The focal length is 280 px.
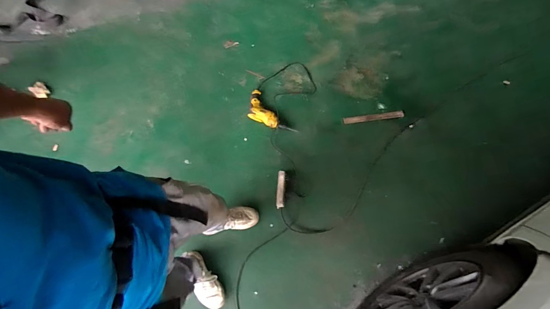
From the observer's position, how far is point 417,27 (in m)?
1.817

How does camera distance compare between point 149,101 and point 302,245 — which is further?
point 149,101

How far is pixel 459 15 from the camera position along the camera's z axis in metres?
1.927

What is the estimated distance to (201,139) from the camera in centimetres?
150.6

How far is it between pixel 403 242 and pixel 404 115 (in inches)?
27.81

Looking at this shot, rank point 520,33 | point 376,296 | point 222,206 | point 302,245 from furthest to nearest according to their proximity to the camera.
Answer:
point 520,33 → point 302,245 → point 376,296 → point 222,206

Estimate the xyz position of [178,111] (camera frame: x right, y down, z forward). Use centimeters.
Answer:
(-54.0, -23.9, 158.6)

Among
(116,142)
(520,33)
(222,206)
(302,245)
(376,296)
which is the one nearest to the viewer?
(222,206)

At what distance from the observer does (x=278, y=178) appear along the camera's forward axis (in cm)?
139.4

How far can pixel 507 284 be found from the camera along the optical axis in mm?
745

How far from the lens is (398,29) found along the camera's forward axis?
1.783m

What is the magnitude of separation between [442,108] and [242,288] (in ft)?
4.846

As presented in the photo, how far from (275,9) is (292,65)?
0.483m

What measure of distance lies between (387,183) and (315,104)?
575 mm

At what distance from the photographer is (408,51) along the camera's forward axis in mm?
1744

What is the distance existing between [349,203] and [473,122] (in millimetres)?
922

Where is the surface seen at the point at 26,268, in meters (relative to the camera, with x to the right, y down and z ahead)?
(-0.204, 0.094, 0.233)

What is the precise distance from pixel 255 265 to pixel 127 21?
1.675 meters

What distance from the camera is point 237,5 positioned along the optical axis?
1.903m

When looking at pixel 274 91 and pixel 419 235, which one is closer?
pixel 419 235

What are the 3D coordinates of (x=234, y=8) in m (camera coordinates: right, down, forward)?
(-0.270, -0.975, 1.890)

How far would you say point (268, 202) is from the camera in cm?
138.7

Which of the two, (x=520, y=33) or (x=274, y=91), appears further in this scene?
(x=520, y=33)
